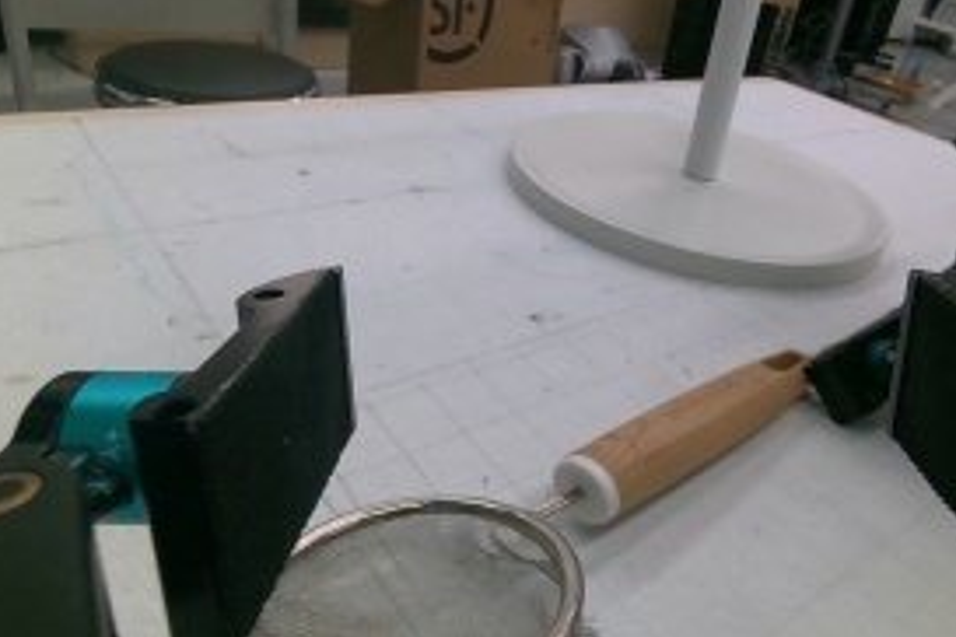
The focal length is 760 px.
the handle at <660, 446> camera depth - 21 cm
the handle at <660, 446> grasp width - 2 cm
